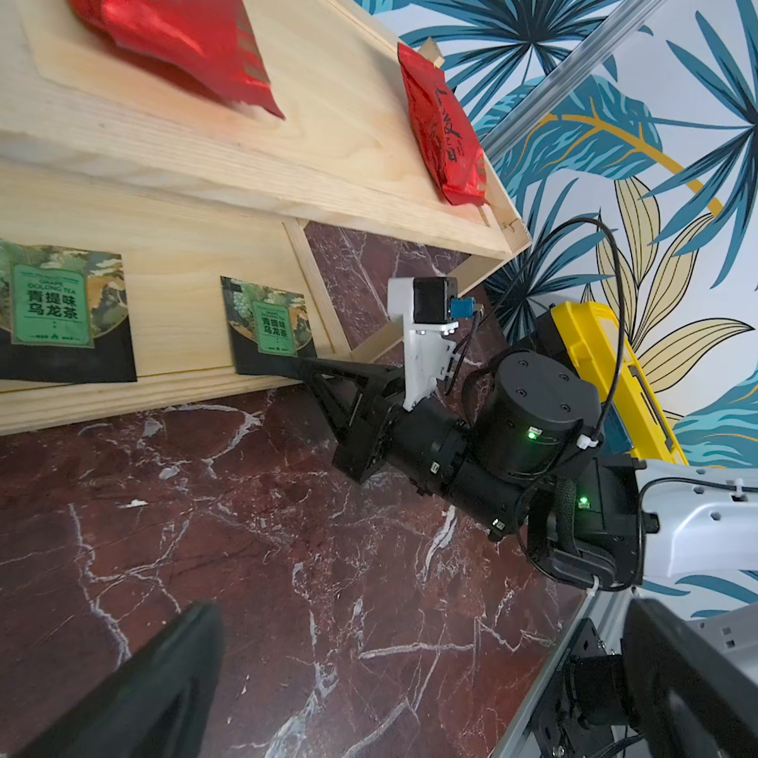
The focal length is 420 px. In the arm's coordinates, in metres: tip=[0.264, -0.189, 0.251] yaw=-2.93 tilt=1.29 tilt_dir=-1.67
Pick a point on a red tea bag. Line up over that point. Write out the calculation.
Red tea bag: at (451, 148)
Where the gripper would land: (96, 692)
Error right in the picture: about 0.024 m
Error up in the picture: about 0.251 m
Picture right, in the arm's axes = (cos(yaw), sin(yaw)) = (cos(-2.93), sin(-2.93)) = (-0.978, -0.210)
Picture up, in the arm's axes = (-sin(yaw), cos(yaw)) = (0.210, -0.978)
Move = error right * picture right + error up * picture up = 0.024 * (-0.978, -0.210) + 0.251 * (0.210, -0.978) = (0.029, -0.251) m
New position = tip + move = (0.264, -0.189) + (0.029, -0.251) = (0.293, -0.440) m
Distance to move = sqrt(0.029^2 + (-0.251)^2) = 0.253 m
Lined up before moving (within 0.02 m)? 0.253 >= 0.02, so no
